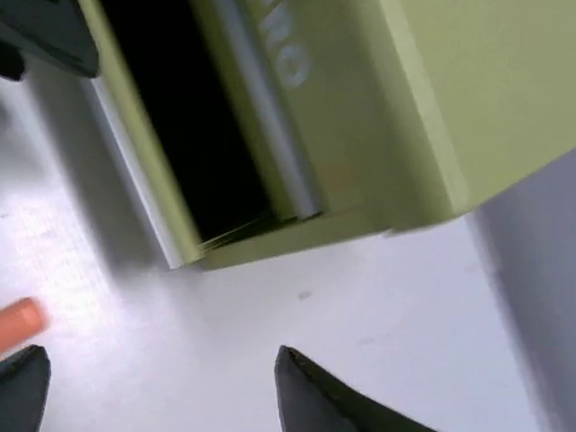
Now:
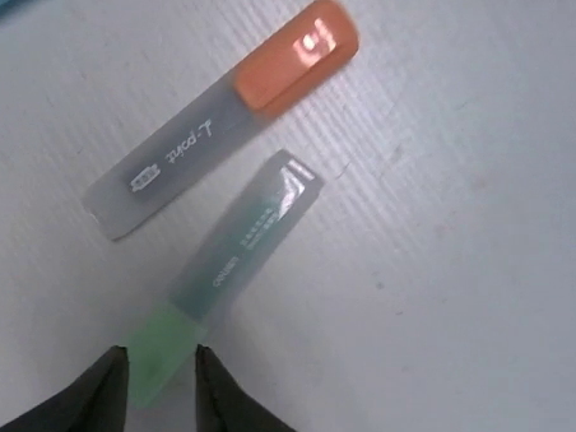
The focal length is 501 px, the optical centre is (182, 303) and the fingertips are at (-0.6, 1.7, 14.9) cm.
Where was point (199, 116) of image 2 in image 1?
out of view
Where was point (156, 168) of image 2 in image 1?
out of view
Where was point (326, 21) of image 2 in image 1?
[26, 311]
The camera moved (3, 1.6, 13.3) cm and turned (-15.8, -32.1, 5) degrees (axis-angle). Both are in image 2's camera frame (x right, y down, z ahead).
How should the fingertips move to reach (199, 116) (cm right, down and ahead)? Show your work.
Match in image 1: out of view, so can't triangulate
Depth by eye ≈ 18.5 cm
Right of the camera = (x - centre x) * depth / focal length = (199 - 182) * 18.5 / 501 = 0.6 cm
Down from the camera = (y - centre y) * depth / focal length = (116 - 303) * 18.5 / 501 = -6.9 cm
From the fingertips = (right, down, depth) - fingertips = (0.6, -6.9, 18.5) - (-0.6, 1.7, 14.9) = (1.2, -8.6, 3.6) cm
Between the fingers? no
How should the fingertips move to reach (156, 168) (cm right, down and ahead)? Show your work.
Match in image 1: out of view, so can't triangulate
Depth by eye ≈ 18.9 cm
Right of the camera = (x - centre x) * depth / focal length = (156 - 182) * 18.9 / 501 = -1.0 cm
Down from the camera = (y - centre y) * depth / focal length = (168 - 303) * 18.9 / 501 = -5.1 cm
From the fingertips = (right, down, depth) - fingertips = (-1.0, -5.1, 18.9) - (-0.6, 1.7, 14.9) = (-0.4, -6.8, 4.0) cm
Between the fingers? no
